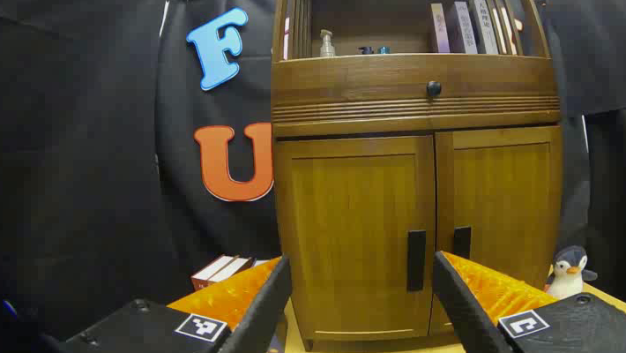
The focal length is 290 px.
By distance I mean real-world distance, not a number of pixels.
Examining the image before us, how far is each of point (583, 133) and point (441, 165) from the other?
3.401 ft

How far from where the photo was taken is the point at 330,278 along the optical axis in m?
0.484

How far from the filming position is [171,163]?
2.941 feet

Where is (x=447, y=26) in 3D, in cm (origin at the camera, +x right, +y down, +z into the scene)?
(34.7, -45.0, 58.6)

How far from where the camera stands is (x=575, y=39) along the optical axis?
646 mm

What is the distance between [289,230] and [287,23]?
46.3 cm

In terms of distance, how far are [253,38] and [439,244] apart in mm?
927

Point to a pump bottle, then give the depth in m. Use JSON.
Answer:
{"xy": [328, 44], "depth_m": 0.697}

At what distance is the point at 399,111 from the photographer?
0.414m

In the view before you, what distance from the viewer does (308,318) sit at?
512mm

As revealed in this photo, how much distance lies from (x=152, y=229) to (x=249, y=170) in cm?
41.1

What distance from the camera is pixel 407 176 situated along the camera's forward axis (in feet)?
1.409

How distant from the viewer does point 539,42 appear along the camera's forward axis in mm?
362

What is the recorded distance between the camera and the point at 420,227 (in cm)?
44.1

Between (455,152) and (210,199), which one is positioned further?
(210,199)

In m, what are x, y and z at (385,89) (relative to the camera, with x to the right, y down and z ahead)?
(0.113, -0.155, 0.415)

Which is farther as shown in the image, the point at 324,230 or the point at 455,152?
the point at 324,230
